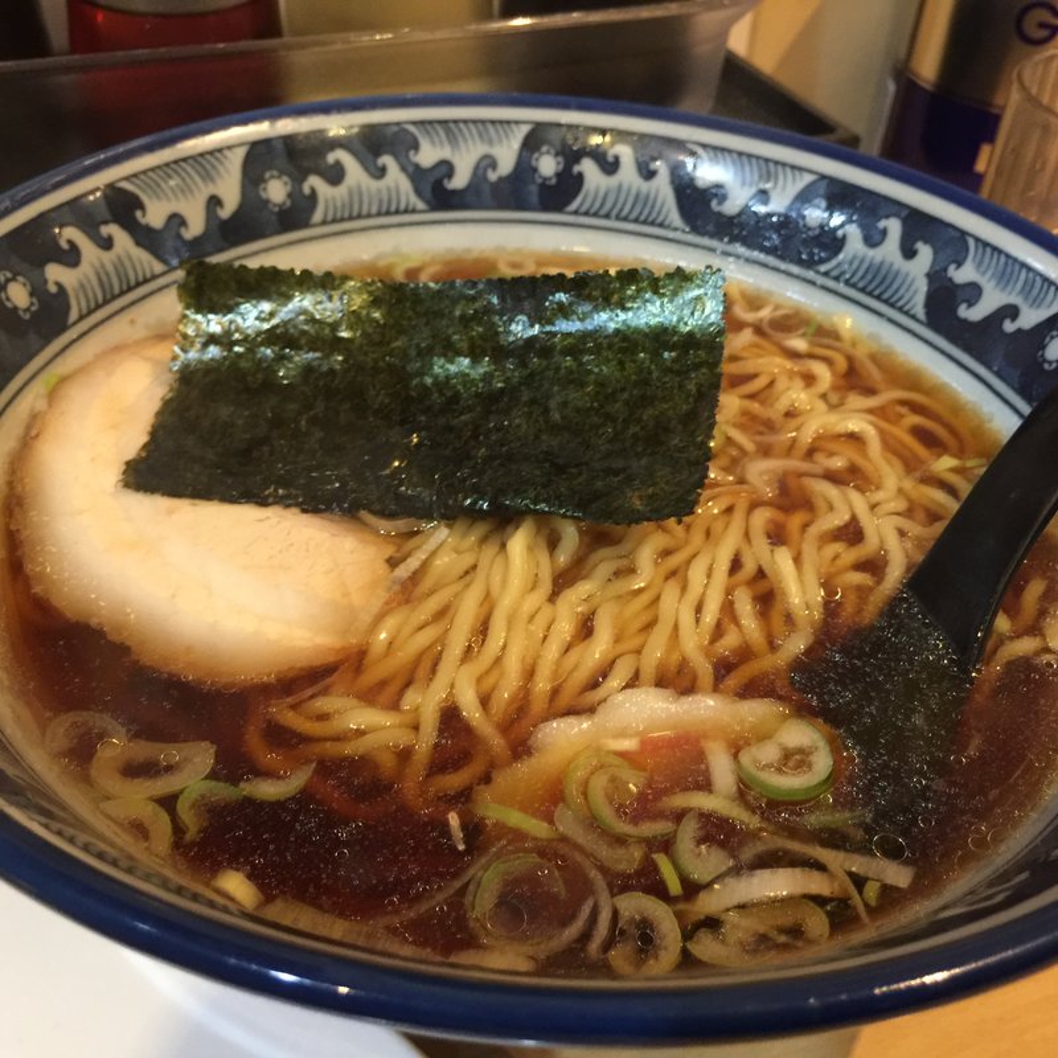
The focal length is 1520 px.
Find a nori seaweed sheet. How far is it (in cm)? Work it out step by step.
Pixel: (442, 394)
Endpoints: (162, 405), (717, 389)
Size in pixels = sqrt((717 - 162)**2 + (405 - 389)**2) = 555 px
Actual size ~ 10.0 cm
Depth = focal length * actual size / size in pixels = 1520 * 10.0 / 555 = 27.4 cm
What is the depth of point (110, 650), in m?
0.252
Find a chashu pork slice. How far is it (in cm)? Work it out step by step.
Pixel: (181, 546)
Endpoints: (25, 443), (345, 652)
Size in pixels = sqrt((345 - 25)**2 + (652 - 443)**2) = 382 px
Actual size ~ 6.7 cm
Depth = focal length * actual size / size in pixels = 1520 * 6.7 / 382 = 26.7 cm
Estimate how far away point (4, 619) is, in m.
0.253
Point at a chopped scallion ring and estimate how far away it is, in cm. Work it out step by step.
Pixel: (788, 763)
Endpoints: (738, 774), (832, 754)
Size in pixels = sqrt((832 - 738)**2 + (774 - 754)**2) = 96 px
Actual size ~ 1.5 cm
Depth = focal length * actual size / size in pixels = 1520 * 1.5 / 96 = 23.8 cm
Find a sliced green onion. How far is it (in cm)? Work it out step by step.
Pixel: (761, 890)
Endpoints: (676, 909), (837, 878)
Size in pixels = sqrt((837 - 676)**2 + (909 - 878)**2) = 164 px
Actual size ~ 2.4 cm
Depth = focal length * actual size / size in pixels = 1520 * 2.4 / 164 = 22.2 cm
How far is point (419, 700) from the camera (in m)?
0.253
